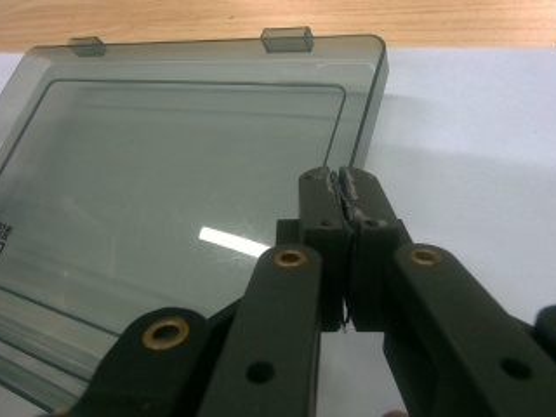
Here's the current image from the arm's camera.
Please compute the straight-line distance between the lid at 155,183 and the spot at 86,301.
6.1 cm
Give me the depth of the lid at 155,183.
18.7 cm
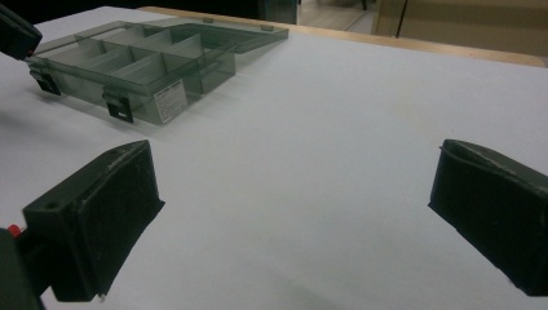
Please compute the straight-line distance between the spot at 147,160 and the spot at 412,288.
13.8 cm
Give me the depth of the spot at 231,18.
58.8 cm
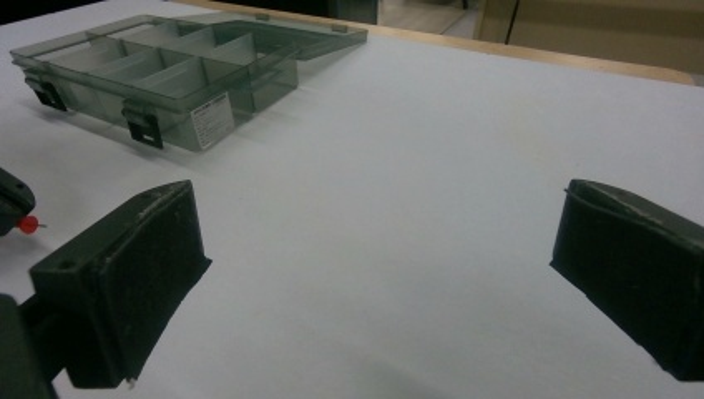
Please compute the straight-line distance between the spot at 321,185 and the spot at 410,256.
7.6 cm
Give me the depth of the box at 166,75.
26.1 cm
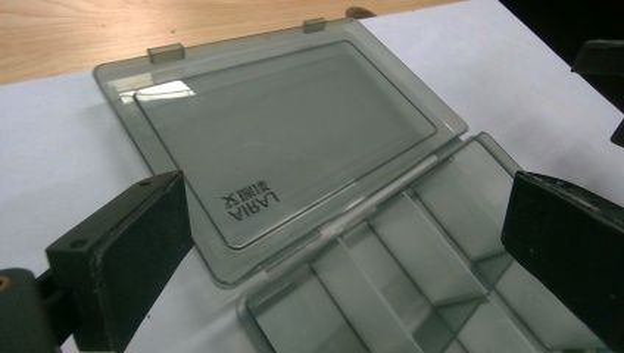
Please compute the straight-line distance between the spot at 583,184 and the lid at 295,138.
28.4 cm
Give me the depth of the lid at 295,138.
21.5 cm
